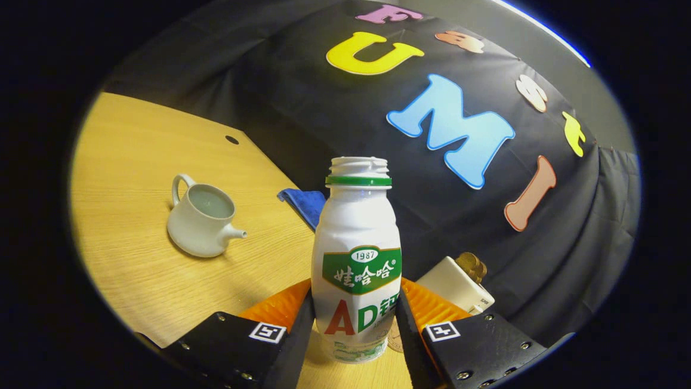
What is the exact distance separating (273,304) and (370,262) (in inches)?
2.68

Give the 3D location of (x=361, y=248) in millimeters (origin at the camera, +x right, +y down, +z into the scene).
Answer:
(8, 30, 90)

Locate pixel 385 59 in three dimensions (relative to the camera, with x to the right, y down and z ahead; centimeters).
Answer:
(12.9, -53.1, 49.3)

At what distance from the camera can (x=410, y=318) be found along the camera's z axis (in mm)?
77

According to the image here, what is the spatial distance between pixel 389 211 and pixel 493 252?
1.998 feet

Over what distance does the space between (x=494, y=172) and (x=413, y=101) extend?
346 mm

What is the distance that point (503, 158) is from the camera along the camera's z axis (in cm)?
43.1

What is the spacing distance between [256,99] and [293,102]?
0.151 m

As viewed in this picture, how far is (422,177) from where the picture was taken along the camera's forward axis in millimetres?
496

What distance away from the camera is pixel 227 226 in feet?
0.571

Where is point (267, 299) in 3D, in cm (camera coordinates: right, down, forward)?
(-5.1, 7.6, 9.7)

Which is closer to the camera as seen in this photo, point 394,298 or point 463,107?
point 394,298

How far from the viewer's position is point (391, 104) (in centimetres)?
50.1

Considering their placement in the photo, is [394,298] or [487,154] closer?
[394,298]

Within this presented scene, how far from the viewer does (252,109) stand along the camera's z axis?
0.581m

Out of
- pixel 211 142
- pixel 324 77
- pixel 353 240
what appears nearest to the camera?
pixel 353 240

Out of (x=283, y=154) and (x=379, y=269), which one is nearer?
(x=379, y=269)

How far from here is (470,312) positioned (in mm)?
261

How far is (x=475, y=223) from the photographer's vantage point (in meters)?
0.469

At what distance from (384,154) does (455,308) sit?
488mm

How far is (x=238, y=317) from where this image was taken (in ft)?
0.215

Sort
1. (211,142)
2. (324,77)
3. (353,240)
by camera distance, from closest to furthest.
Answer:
(353,240) < (211,142) < (324,77)

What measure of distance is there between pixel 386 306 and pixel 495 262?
62.0 cm
